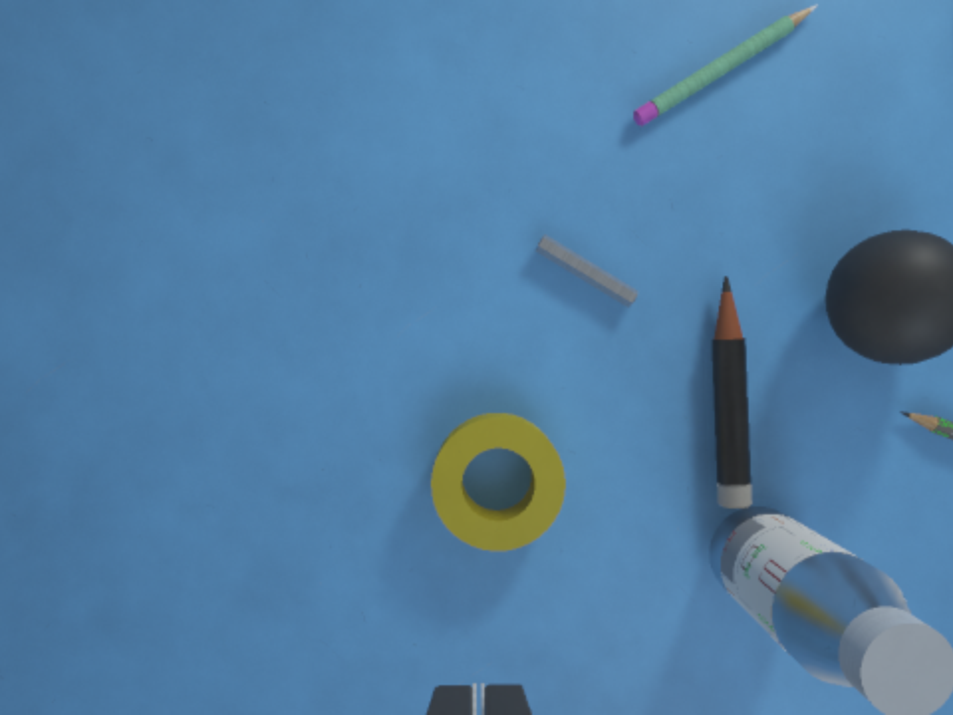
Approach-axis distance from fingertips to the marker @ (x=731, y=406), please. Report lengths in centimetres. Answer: 18.9 cm
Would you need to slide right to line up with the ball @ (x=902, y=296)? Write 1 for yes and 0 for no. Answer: 1
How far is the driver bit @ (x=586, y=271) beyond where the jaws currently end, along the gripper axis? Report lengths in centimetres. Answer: 19.8 cm
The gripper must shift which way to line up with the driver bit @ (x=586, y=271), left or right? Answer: Right
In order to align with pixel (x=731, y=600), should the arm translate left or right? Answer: Right
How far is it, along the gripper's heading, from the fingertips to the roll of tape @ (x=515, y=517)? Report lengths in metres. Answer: 0.181 m
